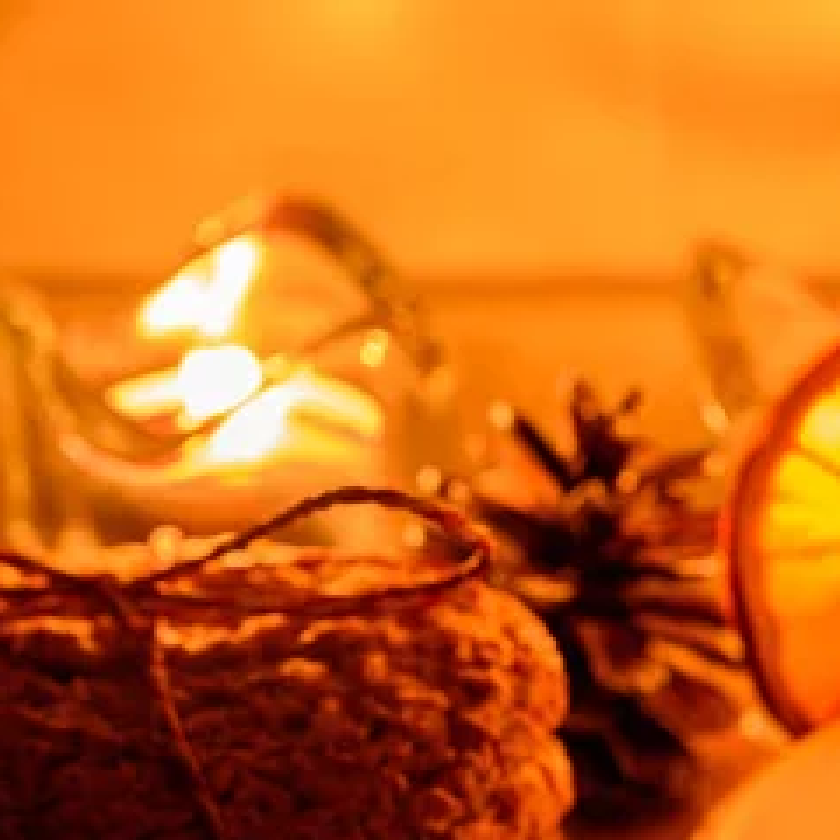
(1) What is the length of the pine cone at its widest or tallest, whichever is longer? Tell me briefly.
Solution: Approximately 5.7 centimetres.
